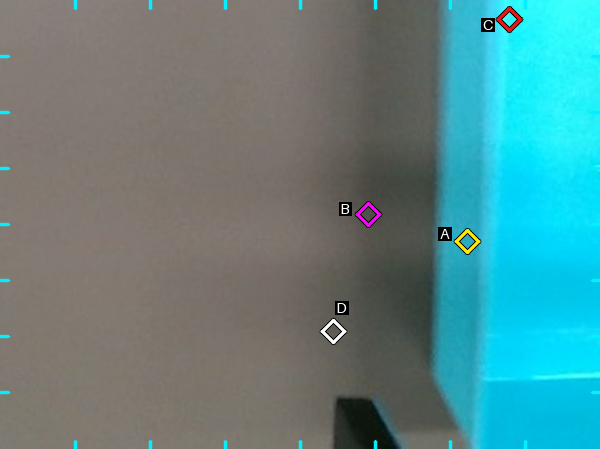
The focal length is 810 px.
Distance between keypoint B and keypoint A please Approximately 7.6 centimeters.
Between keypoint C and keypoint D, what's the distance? I'd say 24.3 centimeters.
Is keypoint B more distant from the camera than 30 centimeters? yes
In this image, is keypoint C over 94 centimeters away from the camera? no
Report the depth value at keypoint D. 59.4 centimeters.
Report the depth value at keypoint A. It's about 52.3 centimeters away.
